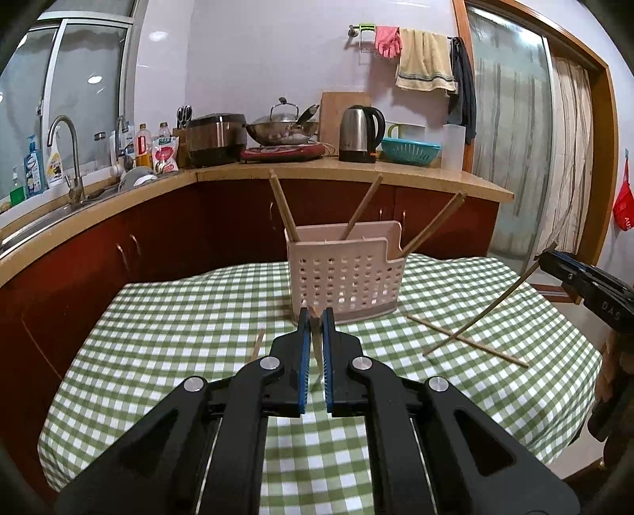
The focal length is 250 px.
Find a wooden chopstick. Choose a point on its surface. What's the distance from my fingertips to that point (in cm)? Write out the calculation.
Where the fingertips would meet: at (316, 319), depth: about 13.1 cm
Wooden chopstick: at (379, 178), depth: about 27.7 cm
Ahead = object depth - fingertip depth = 27.7 - 13.1 = 14.6 cm
Right of the fingertips: about 7.5 cm
Down from the fingertips: about -12.8 cm
Straight-line distance = sqrt(ahead^2 + right^2 + down^2) = sqrt(14.6^2 + 7.5^2 + (-12.8)^2) = 20.8 cm
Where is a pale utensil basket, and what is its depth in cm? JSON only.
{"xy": [353, 276], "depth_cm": 34.6}
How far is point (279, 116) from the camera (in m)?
0.81
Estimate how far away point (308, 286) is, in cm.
34.4
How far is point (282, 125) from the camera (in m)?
0.83
